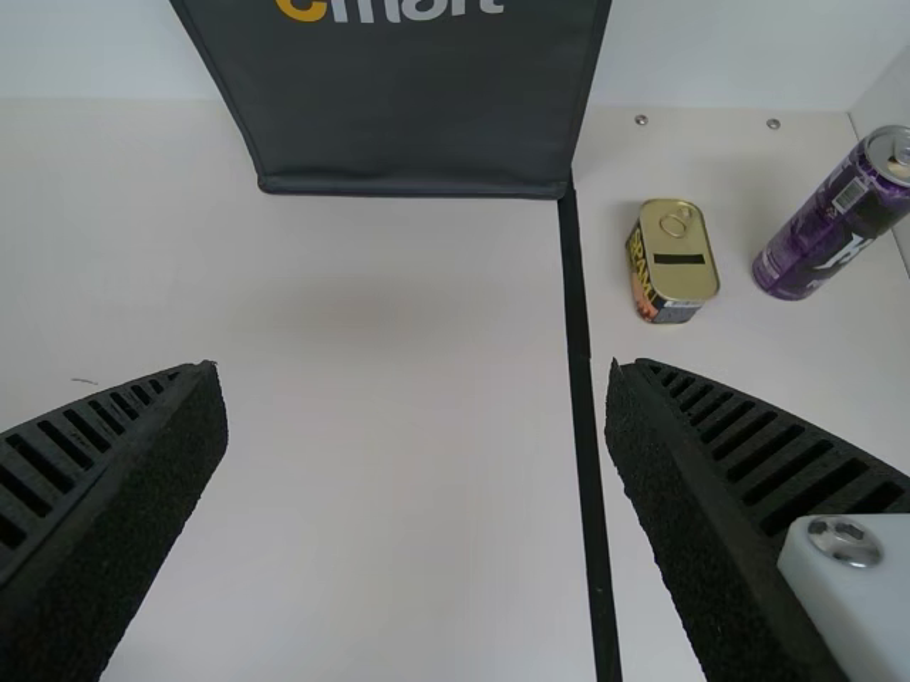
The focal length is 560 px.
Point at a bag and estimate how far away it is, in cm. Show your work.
Position in the image: (413, 107)
Edges: (223, 100), (586, 100)
Span in the image = 586 - 223 = 363 px
Actual span ~ 29.4 cm
Depth = focal length * actual span / span in the image = 560 * 29.4 / 363 = 45.4 cm
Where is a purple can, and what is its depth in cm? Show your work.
Position in the image: (838, 220)
Edges: (816, 191), (871, 241)
Span in the image = sqrt((871 - 816)**2 + (241 - 191)**2) = 74 px
Actual span ~ 5.2 cm
Depth = focal length * actual span / span in the image = 560 * 5.2 / 74 = 39.4 cm
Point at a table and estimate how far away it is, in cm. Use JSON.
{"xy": [400, 498], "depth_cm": 42.5}
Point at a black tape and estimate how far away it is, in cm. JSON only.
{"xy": [580, 357], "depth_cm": 47.6}
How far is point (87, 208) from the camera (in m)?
0.537
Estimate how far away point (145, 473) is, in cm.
8.2
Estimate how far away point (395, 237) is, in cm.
52.6
